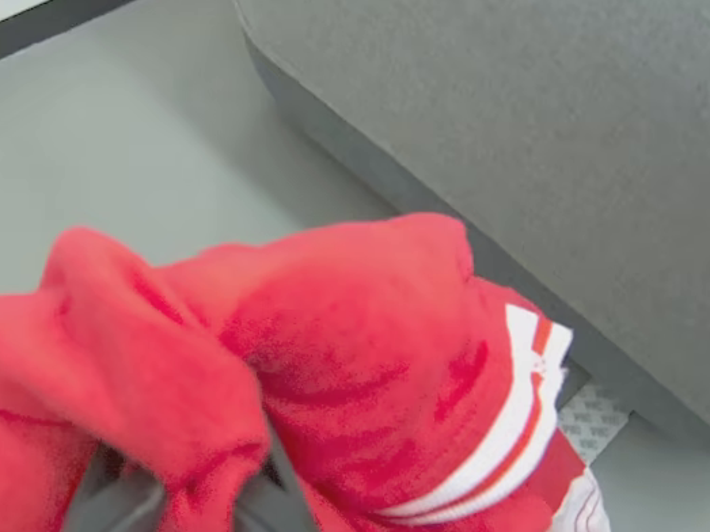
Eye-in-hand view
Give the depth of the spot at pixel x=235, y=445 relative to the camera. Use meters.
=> 0.083
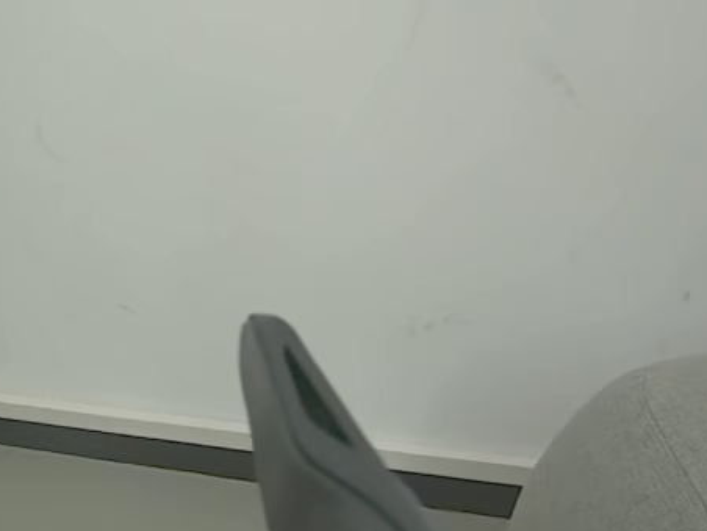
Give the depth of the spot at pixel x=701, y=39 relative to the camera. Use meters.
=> 0.647
